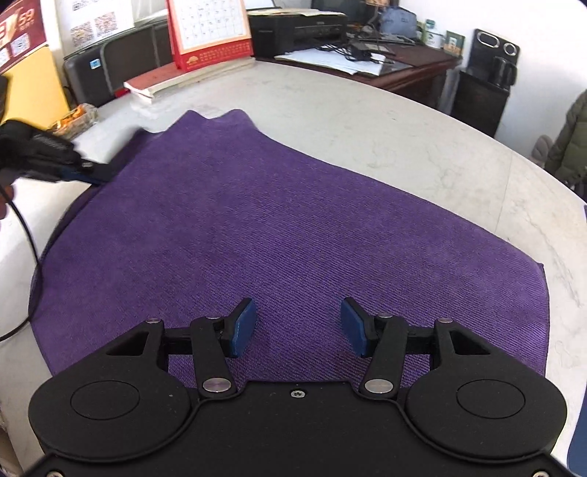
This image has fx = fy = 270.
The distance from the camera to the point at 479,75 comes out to 43 inches.
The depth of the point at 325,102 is 15 inches.
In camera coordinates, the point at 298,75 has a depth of 19 inches.
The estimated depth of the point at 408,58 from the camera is 31 inches.
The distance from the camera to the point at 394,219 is 9 inches.
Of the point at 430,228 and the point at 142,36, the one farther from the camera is the point at 142,36.
